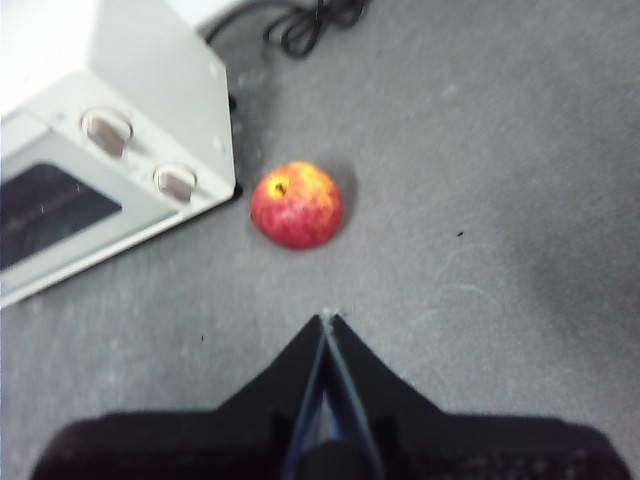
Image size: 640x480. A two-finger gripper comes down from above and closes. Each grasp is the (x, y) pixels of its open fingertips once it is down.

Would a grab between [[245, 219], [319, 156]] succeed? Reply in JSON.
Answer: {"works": false, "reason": "slips"}

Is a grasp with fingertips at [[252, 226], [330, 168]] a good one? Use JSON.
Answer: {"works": true}

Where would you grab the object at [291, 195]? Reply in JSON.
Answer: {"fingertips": [[259, 242], [337, 177]]}

